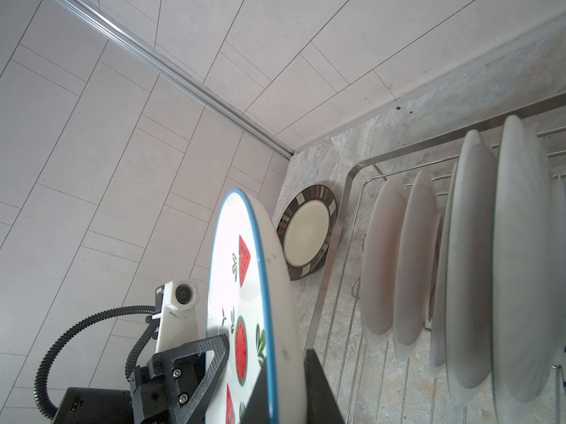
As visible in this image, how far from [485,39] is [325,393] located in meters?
0.523

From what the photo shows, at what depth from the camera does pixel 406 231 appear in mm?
175

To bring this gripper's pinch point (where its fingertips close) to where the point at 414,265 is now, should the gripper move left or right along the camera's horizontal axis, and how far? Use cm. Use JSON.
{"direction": "right", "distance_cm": 9.9}

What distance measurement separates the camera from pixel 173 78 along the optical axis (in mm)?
670

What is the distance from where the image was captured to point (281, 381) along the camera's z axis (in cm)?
6.4

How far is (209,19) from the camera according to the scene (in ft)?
1.668

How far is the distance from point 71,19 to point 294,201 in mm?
648

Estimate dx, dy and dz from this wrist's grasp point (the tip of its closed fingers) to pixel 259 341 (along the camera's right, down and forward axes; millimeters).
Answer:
(-16, 13, 40)

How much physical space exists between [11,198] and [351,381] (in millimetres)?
741

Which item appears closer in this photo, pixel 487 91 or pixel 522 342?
pixel 522 342

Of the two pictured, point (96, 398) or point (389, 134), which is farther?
point (389, 134)

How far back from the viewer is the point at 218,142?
74.0cm

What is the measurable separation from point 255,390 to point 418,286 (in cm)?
16.1

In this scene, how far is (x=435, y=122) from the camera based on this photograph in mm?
406

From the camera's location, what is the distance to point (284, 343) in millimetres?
69

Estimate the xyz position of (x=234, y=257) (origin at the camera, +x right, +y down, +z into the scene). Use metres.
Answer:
(-0.036, 0.031, 0.174)

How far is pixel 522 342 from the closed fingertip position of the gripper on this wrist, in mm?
112

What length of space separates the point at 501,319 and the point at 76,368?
77.3 centimetres

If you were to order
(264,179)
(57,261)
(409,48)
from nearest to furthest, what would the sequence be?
(409,48) < (57,261) < (264,179)

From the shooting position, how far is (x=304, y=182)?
26.84 inches

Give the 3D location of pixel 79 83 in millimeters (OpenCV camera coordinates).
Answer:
(-472, -278, 580)

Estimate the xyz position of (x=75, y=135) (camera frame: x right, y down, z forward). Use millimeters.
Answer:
(-478, -165, 571)

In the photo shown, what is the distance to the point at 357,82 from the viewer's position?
20.39 inches

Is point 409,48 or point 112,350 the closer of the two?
point 409,48

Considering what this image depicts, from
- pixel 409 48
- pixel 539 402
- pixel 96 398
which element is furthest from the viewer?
pixel 409 48

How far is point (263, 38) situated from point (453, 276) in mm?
542

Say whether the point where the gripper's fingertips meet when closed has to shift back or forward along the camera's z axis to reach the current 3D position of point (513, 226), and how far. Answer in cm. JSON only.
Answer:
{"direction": "forward", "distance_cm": 1.8}
